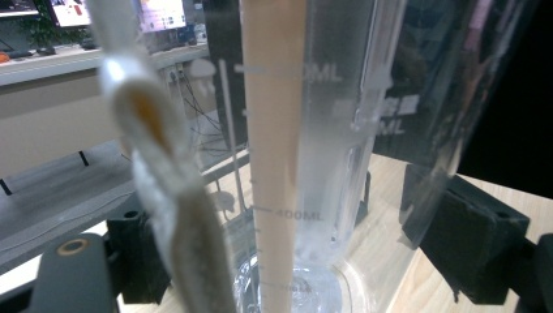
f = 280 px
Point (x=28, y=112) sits 1.19m from the camera.
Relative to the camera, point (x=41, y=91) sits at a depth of 1.20m.
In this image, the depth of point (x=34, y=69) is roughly 1.13m.
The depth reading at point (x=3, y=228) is 1.39m.
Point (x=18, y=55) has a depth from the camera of 1.23m.
